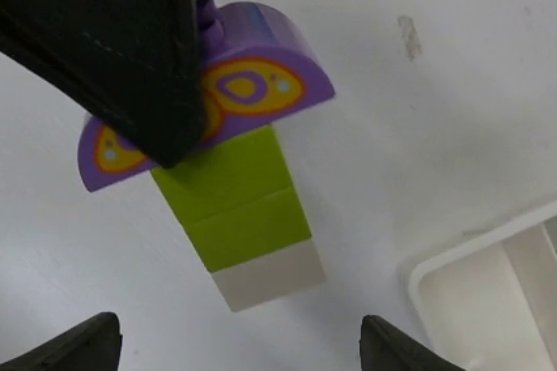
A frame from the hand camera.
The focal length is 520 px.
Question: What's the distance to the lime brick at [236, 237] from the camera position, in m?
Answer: 0.140

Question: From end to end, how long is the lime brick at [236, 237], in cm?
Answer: 3.1

